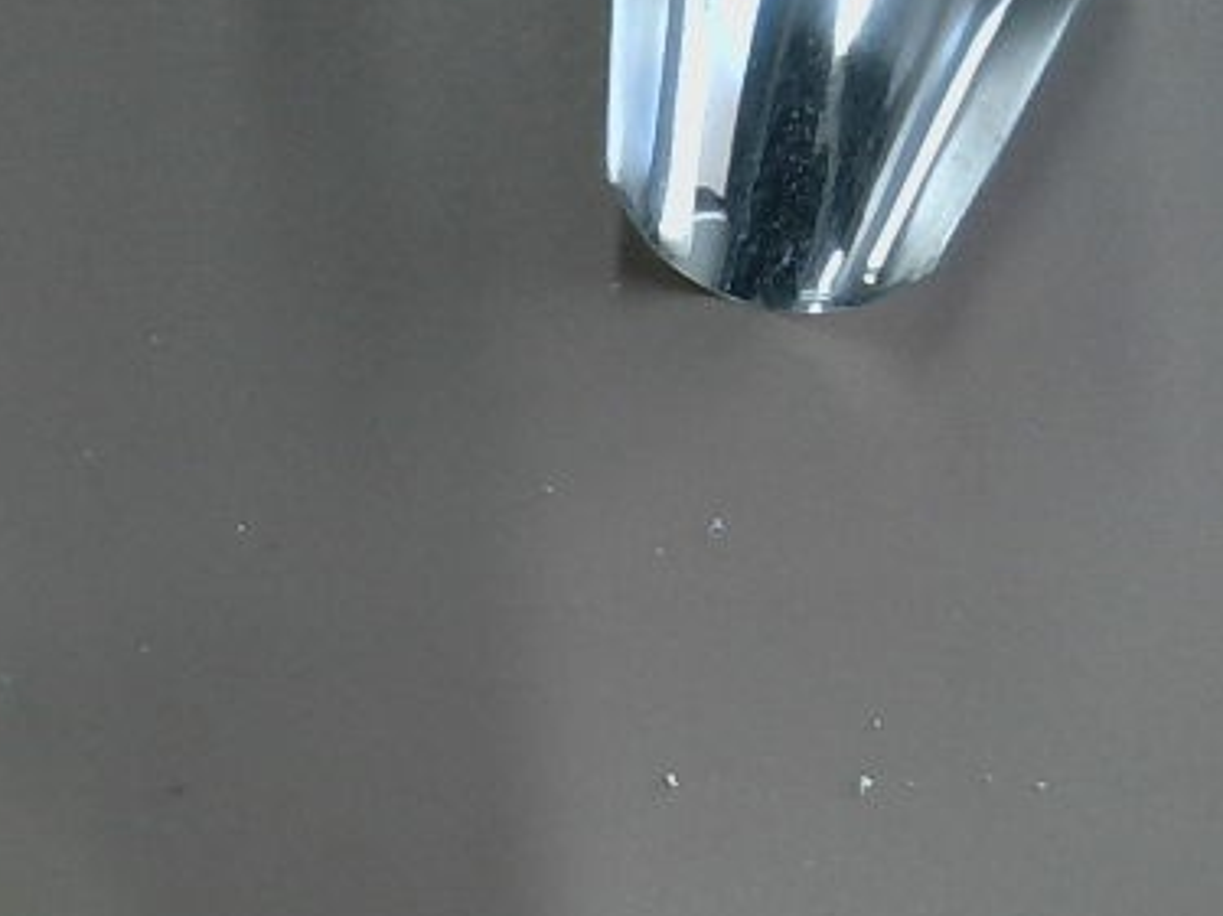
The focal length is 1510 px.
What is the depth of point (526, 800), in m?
0.32
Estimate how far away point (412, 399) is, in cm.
31.8
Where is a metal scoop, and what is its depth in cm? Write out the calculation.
Pixel: (852, 37)
Opposite edges: (608, 78), (1041, 78)
Apparent size = 1041 − 608 = 433 px
Real size ≈ 8.2 cm
Distance = focal length × real size / apparent size = 1510 × 8.2 / 433 = 28.6 cm
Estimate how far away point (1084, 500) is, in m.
0.31
